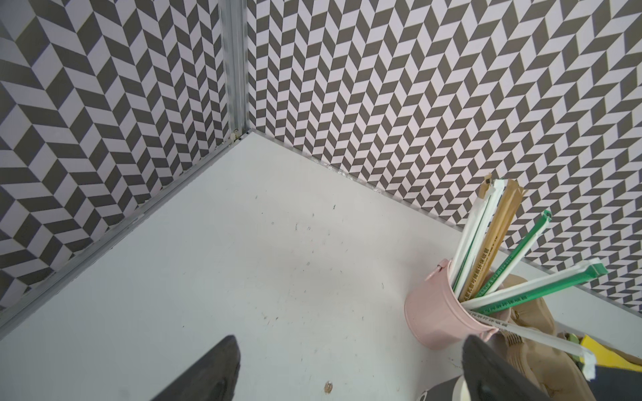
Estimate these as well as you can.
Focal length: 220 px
| 3D dist pixel (378, 350) to pixel (210, 218) | 32.4 cm |
| z offset pixel (357, 218) from pixel (210, 218) | 9.1 cm |
| range pixel (107, 196) to pixel (159, 255) | 12.5 cm |
| distance pixel (430, 204) to pixel (576, 133) | 26.9 cm |
